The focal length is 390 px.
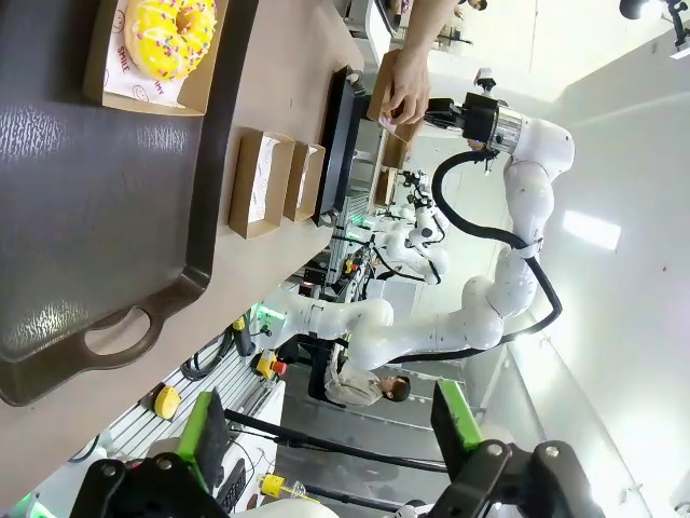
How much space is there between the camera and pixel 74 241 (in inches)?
9.77

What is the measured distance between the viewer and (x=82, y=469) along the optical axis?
0.380 metres

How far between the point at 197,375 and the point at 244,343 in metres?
0.187

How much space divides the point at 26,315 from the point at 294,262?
2.344ft

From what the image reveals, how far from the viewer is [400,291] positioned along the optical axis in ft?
10.258

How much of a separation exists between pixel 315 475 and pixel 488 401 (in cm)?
216.3

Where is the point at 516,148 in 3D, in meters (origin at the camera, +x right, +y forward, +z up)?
(0.343, 0.674, 0.227)

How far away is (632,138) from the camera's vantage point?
2.102 m

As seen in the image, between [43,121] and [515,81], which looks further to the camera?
[515,81]

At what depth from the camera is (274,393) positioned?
135.0 centimetres

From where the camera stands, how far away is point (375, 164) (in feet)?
7.940

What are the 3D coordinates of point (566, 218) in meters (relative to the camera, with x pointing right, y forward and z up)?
(2.032, 3.057, 0.430)

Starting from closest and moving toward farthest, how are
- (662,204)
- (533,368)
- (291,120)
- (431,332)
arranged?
(291,120)
(431,332)
(662,204)
(533,368)

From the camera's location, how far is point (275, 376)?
4.523ft

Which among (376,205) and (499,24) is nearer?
(376,205)

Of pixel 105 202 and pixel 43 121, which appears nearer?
pixel 43 121

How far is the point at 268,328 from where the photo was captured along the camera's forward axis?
3.728 feet

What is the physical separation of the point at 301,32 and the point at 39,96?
0.524m

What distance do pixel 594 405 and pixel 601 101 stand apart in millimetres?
2399

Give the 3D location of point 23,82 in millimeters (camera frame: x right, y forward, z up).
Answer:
(-191, 161, 112)

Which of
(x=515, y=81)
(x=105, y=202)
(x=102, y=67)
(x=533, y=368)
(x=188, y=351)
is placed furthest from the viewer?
(x=515, y=81)

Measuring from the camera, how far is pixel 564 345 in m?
2.722

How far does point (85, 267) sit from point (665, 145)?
9.008ft
